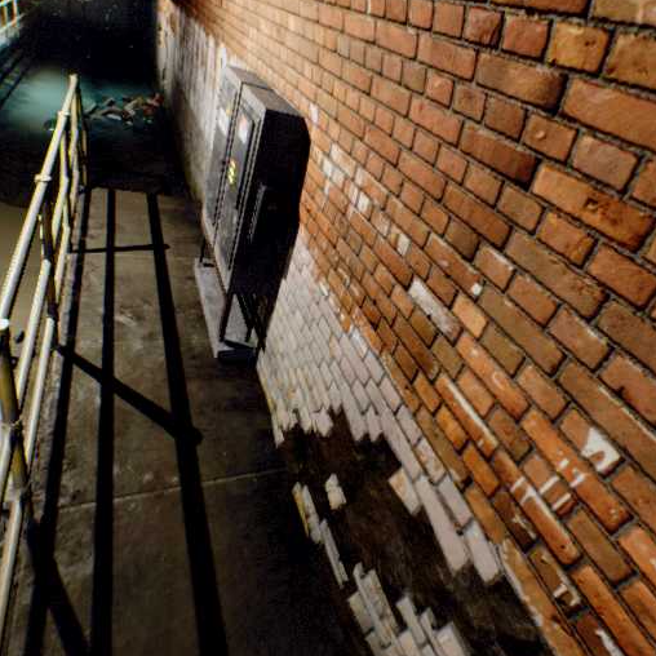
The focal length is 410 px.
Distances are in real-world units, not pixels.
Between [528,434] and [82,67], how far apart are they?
16.4 m

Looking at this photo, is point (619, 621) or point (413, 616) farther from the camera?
point (413, 616)

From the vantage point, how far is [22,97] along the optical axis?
905cm

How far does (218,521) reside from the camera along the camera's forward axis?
2412 millimetres

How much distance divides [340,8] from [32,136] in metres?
8.60

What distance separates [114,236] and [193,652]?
365 cm

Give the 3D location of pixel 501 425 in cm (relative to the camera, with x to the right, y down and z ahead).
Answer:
(51, 28, 124)

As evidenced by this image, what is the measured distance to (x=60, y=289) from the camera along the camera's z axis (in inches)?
119

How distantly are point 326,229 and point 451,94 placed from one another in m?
1.09

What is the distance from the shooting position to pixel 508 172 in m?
1.08

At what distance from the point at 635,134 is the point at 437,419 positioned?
1.03 meters

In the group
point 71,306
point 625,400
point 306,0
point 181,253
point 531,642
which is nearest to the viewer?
point 625,400

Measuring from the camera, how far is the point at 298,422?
2629 millimetres

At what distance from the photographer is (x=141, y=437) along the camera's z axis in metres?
2.65

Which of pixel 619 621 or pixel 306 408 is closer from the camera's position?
pixel 619 621

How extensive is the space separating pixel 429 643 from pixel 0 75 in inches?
498

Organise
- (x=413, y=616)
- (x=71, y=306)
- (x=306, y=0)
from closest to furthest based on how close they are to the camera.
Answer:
(x=413, y=616), (x=306, y=0), (x=71, y=306)

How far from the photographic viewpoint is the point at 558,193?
957mm

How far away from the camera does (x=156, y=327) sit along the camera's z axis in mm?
3410

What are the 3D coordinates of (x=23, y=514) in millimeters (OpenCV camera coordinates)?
(-1353, 819, 1916)

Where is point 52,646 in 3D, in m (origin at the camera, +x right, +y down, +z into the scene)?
(-1.15, 1.31, 1.83)

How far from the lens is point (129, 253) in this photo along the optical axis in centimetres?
407

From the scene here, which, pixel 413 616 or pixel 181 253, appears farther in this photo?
pixel 181 253
